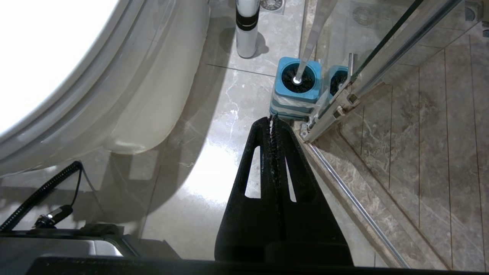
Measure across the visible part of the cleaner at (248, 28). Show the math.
True span ~ 5.3 cm
Endpoints: (236, 28), (257, 29)
Apparent span = sqrt((257 - 236)**2 + (29 - 28)**2) = 21 px
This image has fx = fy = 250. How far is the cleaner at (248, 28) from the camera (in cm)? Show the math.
Depth = focal length * true span / apparent span = 250 * 5.3 / 21 = 63.1 cm
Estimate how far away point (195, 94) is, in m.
0.682
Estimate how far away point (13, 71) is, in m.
0.253
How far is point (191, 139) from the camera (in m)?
0.653
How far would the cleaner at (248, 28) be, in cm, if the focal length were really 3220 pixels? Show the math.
Depth = focal length * true span / apparent span = 3220 * 5.3 / 21 = 812.7 cm
